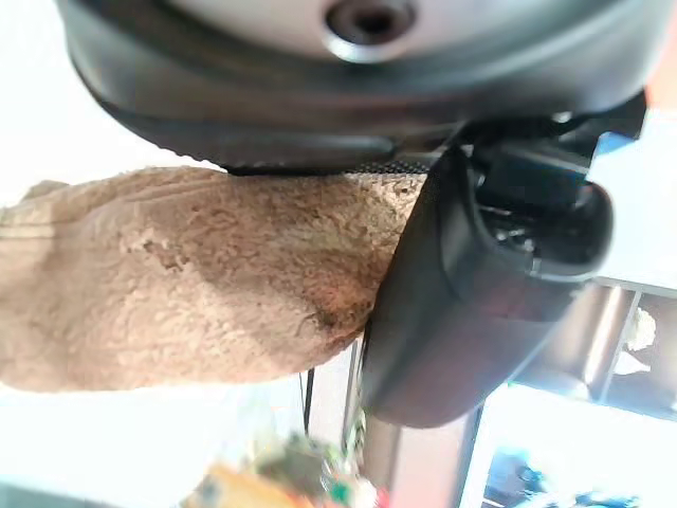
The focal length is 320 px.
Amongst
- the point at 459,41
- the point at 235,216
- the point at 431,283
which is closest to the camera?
the point at 459,41

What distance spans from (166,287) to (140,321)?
1.3 cm

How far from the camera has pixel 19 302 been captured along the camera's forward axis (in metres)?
0.108

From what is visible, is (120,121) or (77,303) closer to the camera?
(120,121)

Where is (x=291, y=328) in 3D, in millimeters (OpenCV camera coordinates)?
(-17, 16, 83)

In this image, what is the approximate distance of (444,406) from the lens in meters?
0.082

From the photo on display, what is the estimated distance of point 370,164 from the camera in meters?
0.077

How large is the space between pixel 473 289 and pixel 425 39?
3.8 cm

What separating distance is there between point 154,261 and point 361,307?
0.058 metres

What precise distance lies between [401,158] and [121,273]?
0.084m

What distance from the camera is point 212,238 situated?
0.083 m

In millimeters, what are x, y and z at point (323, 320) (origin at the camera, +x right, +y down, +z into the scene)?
(-8, 14, 83)

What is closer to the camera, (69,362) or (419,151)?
(419,151)

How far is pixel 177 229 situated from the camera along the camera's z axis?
0.087 metres

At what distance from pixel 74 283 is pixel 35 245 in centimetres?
3.2

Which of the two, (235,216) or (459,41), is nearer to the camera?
(459,41)

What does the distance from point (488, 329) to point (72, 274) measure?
123mm

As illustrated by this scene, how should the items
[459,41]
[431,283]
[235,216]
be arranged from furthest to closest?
1. [235,216]
2. [431,283]
3. [459,41]

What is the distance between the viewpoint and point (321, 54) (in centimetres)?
4.4

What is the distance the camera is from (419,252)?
65 mm

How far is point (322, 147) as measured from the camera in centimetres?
6.3

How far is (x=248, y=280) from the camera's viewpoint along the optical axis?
0.266ft

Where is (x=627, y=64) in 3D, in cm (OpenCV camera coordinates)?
(3.6, -2.6, 4.2)
